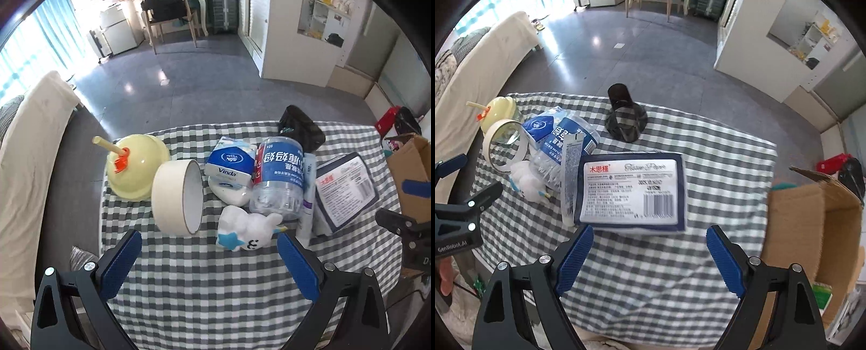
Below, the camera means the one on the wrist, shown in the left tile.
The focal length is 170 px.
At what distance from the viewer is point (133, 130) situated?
2.971ft

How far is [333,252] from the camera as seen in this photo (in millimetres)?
168

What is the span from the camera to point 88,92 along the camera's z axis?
1221 mm

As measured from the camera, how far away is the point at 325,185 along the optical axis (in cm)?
16.4

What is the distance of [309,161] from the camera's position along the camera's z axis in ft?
0.503

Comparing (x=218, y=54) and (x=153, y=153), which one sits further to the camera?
(x=218, y=54)

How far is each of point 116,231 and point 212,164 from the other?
164mm

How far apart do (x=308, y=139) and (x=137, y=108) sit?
3.618ft

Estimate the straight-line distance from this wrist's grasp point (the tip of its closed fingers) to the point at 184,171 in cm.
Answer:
5.3

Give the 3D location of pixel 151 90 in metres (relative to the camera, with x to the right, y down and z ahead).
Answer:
(-0.432, -0.698, 1.035)

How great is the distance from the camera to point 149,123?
2.978 feet

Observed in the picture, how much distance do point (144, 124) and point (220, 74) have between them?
26.59 inches

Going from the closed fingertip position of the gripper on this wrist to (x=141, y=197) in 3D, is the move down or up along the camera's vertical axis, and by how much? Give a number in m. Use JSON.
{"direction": "up", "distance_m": 0.021}

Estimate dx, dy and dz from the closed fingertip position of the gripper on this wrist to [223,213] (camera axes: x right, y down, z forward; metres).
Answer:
(0.015, -0.005, 0.038)

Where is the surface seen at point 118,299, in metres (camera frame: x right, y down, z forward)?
(-0.133, 0.169, 0.173)

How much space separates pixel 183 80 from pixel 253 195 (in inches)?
47.10

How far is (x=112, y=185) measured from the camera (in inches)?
6.69

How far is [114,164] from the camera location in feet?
0.480

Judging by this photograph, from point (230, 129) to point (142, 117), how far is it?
906 millimetres

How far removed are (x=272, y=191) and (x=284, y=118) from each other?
0.402 feet

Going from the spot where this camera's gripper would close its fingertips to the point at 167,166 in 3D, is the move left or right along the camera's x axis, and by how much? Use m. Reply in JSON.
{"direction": "left", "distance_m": 0.040}

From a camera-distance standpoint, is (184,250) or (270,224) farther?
(184,250)

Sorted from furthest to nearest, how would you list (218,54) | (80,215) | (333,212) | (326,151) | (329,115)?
(218,54) → (329,115) → (80,215) → (326,151) → (333,212)

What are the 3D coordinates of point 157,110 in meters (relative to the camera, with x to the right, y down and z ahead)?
(-0.326, -0.468, 0.942)

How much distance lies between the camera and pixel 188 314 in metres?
0.163

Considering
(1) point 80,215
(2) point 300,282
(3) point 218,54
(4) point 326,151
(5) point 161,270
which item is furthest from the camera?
(3) point 218,54

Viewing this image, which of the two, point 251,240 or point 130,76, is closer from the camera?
point 251,240
